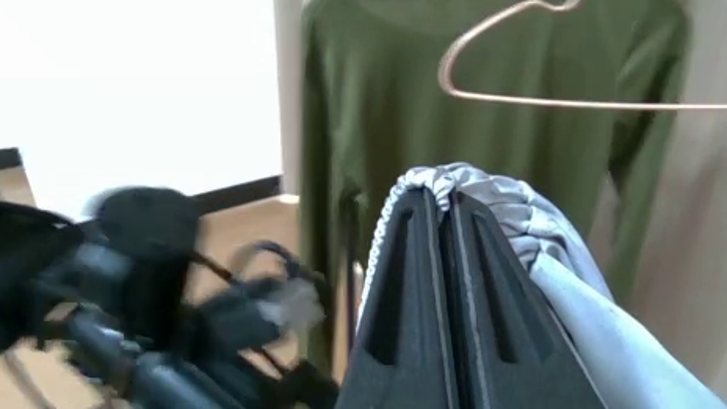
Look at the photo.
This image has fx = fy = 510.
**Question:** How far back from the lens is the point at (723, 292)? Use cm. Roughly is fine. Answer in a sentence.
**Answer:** The distance from the camera to the point at (723, 292) comes out to 70 centimetres.

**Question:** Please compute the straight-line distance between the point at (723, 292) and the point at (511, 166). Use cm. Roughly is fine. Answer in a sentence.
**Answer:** The point at (723, 292) and the point at (511, 166) sit about 40 centimetres from each other.

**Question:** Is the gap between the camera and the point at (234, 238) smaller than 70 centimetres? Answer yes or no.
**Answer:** No

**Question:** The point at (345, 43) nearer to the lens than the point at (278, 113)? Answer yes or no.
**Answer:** Yes

